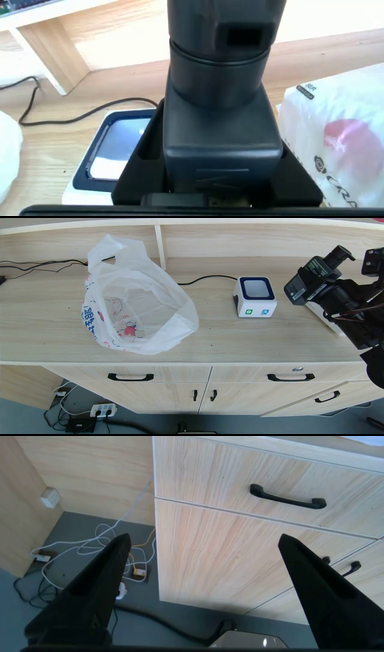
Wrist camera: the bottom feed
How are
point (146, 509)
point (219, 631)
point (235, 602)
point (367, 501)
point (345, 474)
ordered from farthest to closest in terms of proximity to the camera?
point (146, 509) → point (219, 631) → point (235, 602) → point (367, 501) → point (345, 474)

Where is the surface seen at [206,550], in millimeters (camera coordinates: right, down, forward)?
(36, 11, 492)

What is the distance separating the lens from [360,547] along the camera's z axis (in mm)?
416

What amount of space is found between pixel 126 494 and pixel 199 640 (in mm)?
780

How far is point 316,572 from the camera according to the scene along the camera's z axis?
0.094 m

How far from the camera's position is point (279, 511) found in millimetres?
354

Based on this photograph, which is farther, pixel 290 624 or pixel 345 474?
pixel 290 624

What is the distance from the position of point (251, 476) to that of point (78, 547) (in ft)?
3.313

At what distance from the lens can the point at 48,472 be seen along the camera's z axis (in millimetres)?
916

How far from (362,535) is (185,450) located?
370mm

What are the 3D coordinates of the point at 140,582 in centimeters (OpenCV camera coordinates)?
(-26.0, 18.4, 100.3)

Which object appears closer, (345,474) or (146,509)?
(345,474)

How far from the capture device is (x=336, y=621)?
0.254 feet

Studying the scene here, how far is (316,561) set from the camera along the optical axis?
0.099 m

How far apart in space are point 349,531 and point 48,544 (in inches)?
48.16

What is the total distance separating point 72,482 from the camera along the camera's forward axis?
3.129ft

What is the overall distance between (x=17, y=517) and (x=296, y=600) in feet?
3.907

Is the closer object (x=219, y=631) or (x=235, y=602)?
(x=235, y=602)

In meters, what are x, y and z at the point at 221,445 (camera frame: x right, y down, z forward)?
(0.038, -0.132, 0.264)

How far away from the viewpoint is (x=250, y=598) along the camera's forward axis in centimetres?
75.3

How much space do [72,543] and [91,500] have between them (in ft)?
0.814

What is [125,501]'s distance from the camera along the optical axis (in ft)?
3.350

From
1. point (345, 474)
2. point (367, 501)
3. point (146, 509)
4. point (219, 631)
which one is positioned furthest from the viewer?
point (146, 509)
